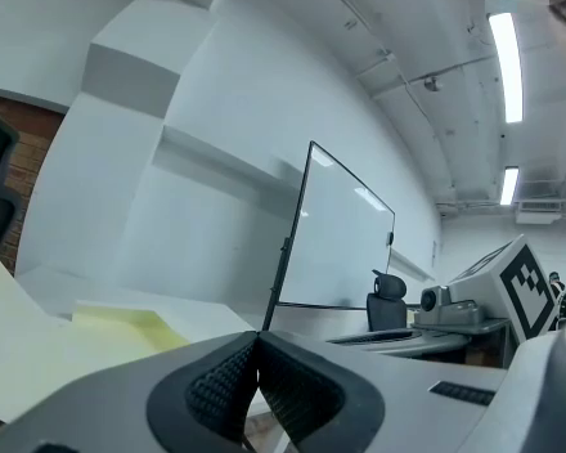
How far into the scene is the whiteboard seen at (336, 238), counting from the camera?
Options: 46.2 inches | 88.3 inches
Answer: 46.2 inches
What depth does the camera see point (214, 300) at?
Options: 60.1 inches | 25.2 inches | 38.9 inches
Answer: 38.9 inches
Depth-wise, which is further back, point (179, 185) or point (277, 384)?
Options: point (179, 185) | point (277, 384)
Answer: point (179, 185)
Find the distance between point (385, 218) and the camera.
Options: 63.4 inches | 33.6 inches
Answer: 63.4 inches
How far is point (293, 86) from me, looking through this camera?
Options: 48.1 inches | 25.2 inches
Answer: 48.1 inches
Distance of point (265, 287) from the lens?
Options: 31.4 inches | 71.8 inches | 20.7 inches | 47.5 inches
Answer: 47.5 inches
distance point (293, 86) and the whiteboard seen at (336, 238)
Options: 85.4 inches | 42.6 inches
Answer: 42.6 inches
